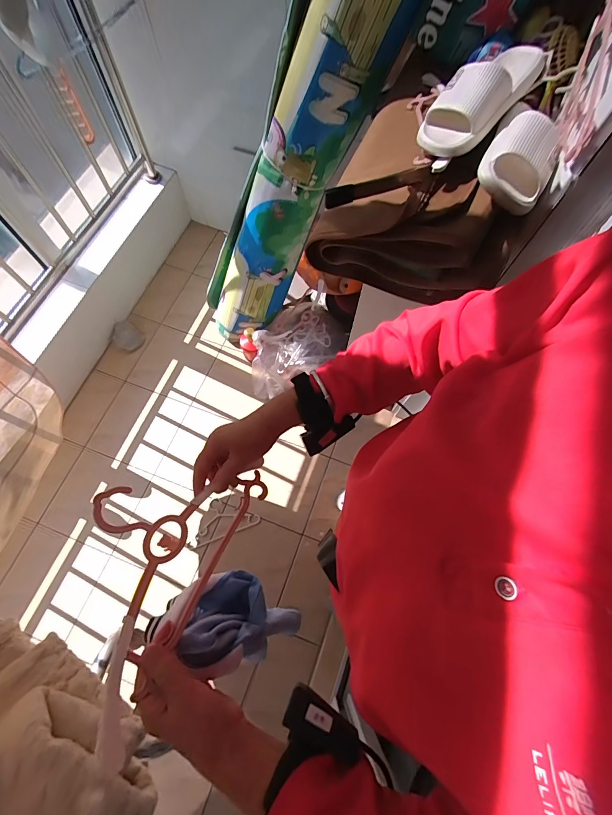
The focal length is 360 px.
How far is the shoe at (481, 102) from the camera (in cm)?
57.9
